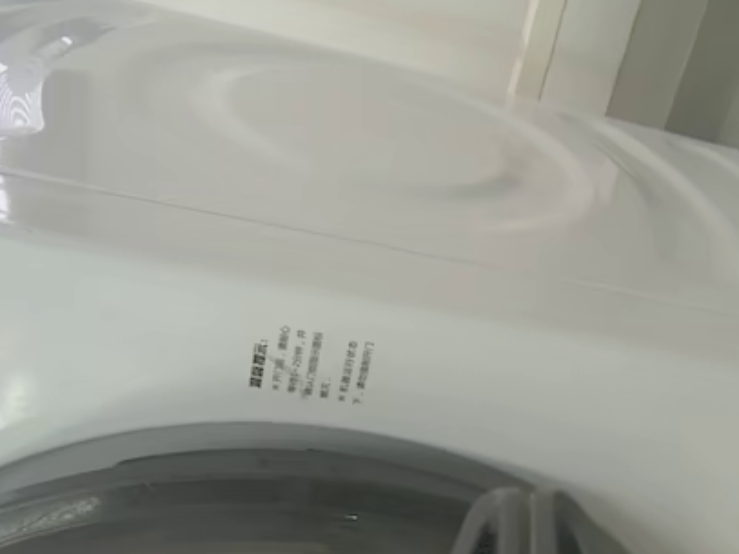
How far back from the lens is the point at (692, 553), in cm? Digits only.
40.8
Would you say the point at (91, 111) is behind the point at (305, 484), depth-wise, from the camera's view? Return a boolean.
true
Between the point at (692, 553) and the point at (91, 111), how far is it, in cm? Digits only.
38.6
Need depth of the point at (405, 424) from the camera. Report lengths in cm. Digits only.
38.4
Say the depth of the point at (705, 6). Report lengths in cm. Digits only.
112.5
